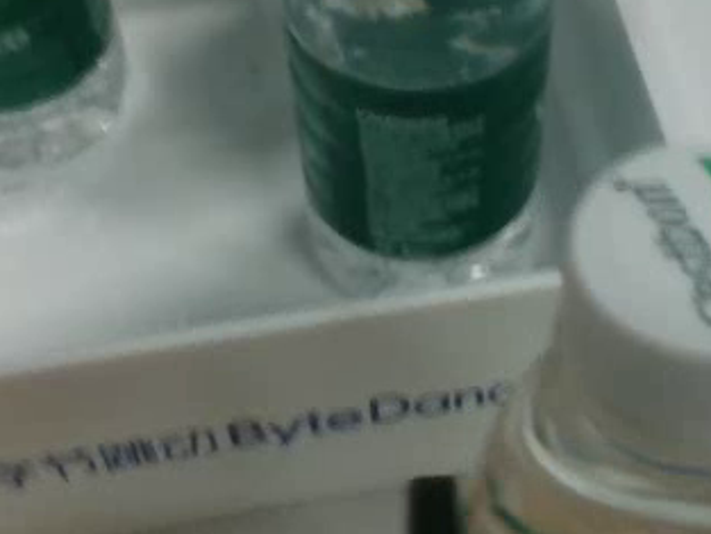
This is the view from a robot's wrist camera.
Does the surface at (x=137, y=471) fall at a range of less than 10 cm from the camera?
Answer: No.
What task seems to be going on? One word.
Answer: Placing
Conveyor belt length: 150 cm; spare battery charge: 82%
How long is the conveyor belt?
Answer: 150 cm
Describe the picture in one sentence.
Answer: A blurry close-up shows clear bottles with green labels in a white tray or box marked ByteDance, with a white-capped bottle in front at the right.
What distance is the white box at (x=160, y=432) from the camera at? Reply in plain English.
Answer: The camera is separated from the white box at (x=160, y=432) by 30.4 cm.
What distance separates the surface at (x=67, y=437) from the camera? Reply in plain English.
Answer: From the viewpoint of this photo, the surface at (x=67, y=437) is 29.9 cm away.
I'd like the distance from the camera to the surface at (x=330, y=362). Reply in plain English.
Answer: In this image, the depth of the surface at (x=330, y=362) is roughly 29.2 cm.
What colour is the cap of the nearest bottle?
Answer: The cap is white.
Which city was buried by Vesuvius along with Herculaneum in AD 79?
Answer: Pompeii
